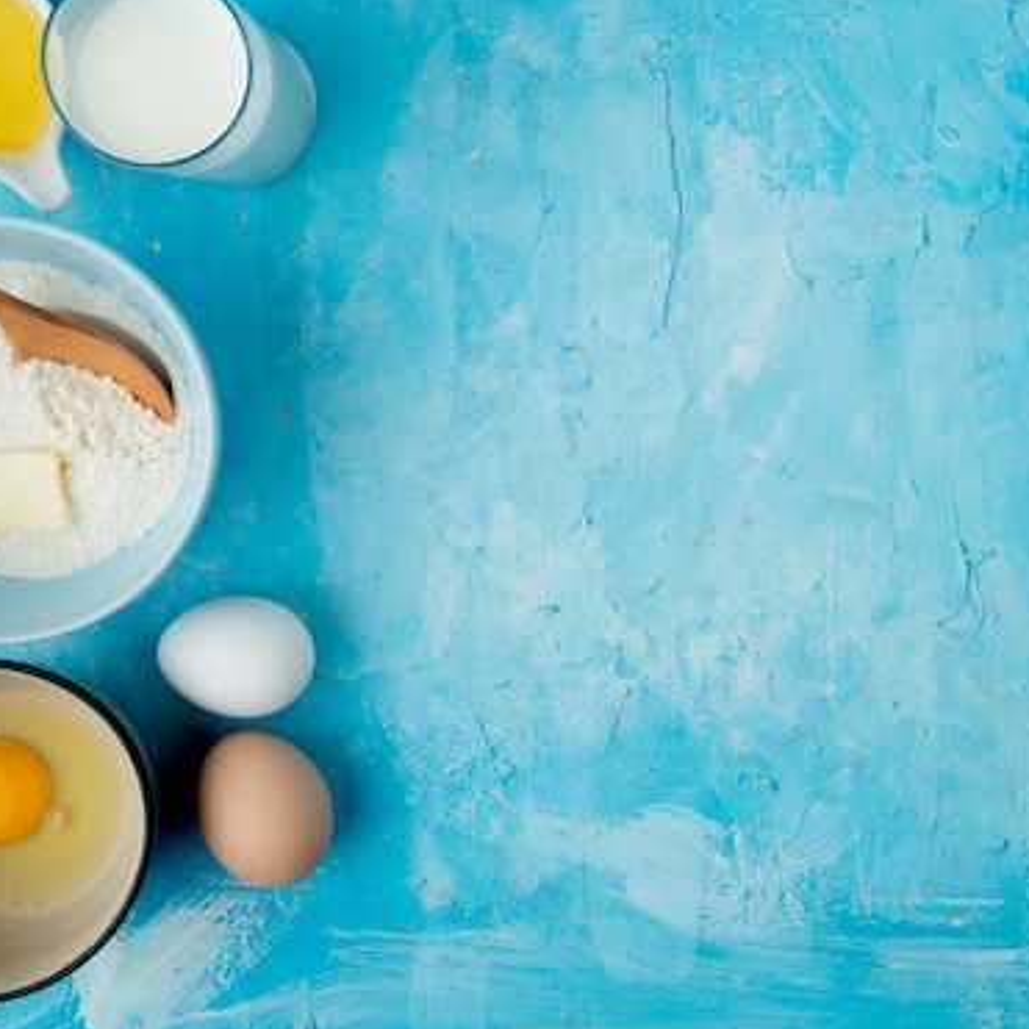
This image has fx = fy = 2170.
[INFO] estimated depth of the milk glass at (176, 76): 75.5 centimeters.
